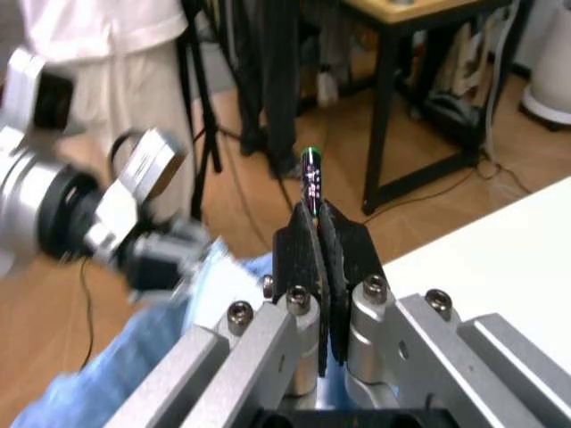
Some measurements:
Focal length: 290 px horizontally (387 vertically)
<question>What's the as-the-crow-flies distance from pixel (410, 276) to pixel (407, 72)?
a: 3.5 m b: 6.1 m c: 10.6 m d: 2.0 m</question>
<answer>d</answer>
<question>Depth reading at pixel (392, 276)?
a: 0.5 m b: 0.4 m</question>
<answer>b</answer>
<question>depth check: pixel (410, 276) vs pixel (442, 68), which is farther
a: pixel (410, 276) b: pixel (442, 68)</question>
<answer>b</answer>
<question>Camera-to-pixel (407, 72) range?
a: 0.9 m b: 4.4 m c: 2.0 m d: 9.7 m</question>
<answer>c</answer>
